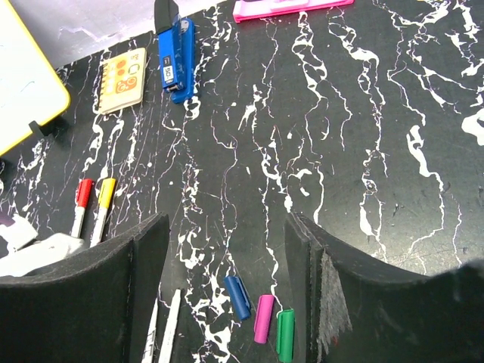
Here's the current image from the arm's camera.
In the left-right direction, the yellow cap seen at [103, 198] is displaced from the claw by 7 inches to the left.
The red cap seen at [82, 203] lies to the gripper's left.
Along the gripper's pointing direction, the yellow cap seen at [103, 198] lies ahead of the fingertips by 6 inches.
